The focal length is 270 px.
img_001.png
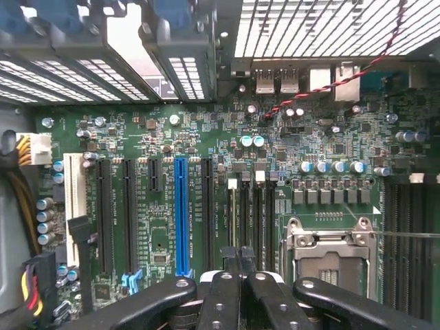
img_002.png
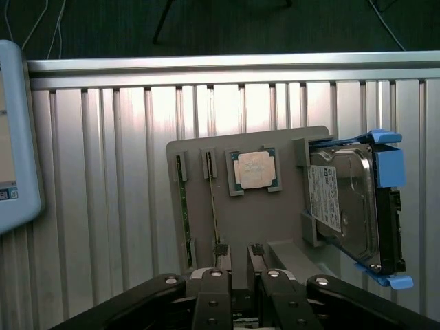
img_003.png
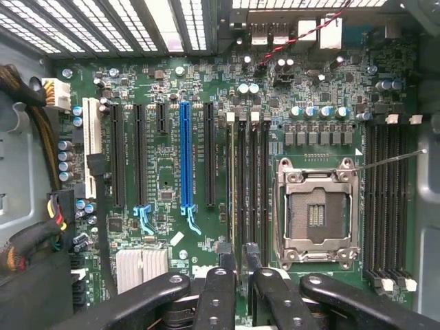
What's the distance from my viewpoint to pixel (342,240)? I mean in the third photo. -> about 0.242 m
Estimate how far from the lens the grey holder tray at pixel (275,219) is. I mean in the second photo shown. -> about 0.344 m
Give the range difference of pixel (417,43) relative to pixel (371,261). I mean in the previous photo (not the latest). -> about 0.982 m
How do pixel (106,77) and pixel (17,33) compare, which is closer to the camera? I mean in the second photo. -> pixel (106,77)
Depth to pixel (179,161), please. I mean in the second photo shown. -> about 0.319 m
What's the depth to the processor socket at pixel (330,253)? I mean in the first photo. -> about 0.213 m
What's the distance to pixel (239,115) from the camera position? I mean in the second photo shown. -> about 0.348 m
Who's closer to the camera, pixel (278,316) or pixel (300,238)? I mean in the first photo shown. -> pixel (278,316)
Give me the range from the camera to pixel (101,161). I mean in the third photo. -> about 0.228 m
